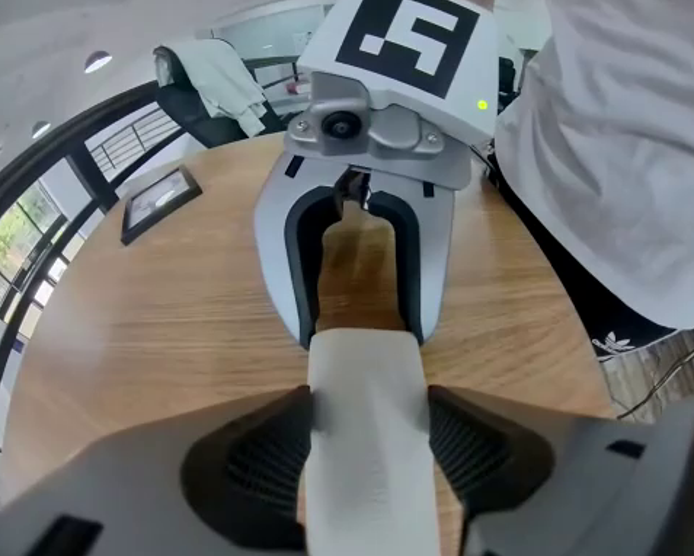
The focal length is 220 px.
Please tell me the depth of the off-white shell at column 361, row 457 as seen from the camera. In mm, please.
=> 84
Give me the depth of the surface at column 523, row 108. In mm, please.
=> 169
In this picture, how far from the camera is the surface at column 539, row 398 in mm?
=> 105
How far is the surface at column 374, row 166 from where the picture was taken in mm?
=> 106
